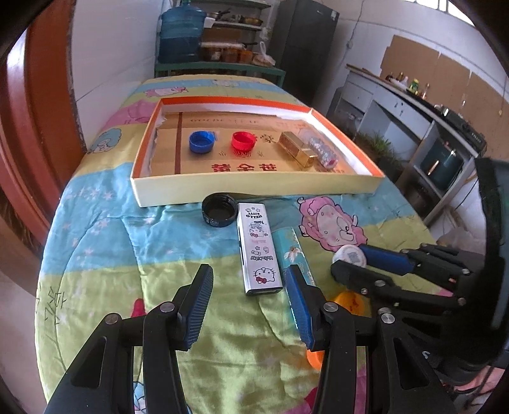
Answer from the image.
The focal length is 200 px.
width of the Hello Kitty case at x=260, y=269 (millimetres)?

25 millimetres

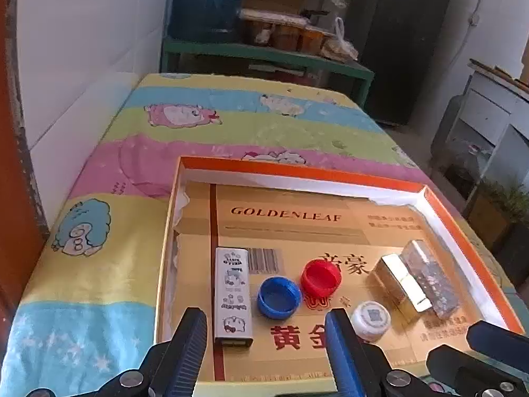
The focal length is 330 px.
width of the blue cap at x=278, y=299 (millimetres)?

31 millimetres

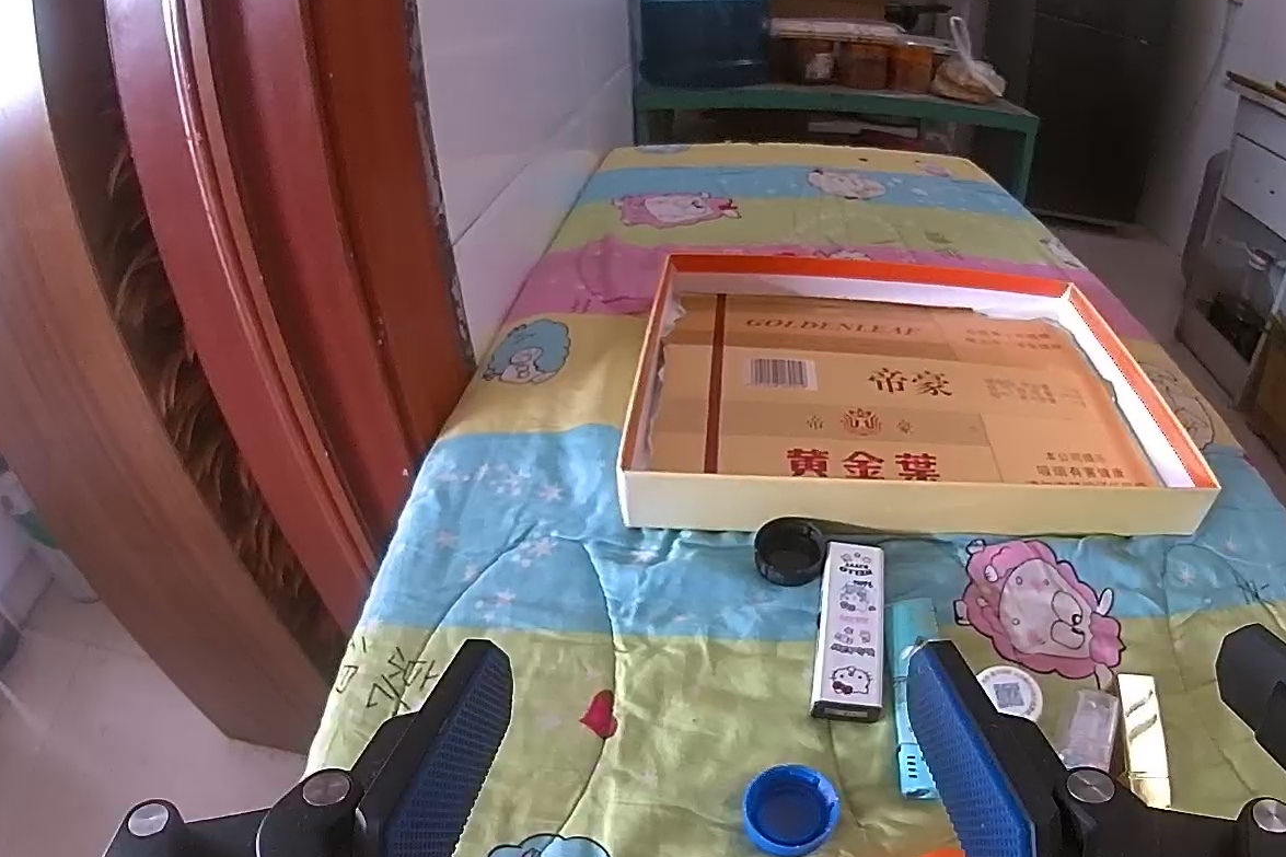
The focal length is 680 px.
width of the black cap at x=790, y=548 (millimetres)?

31 millimetres

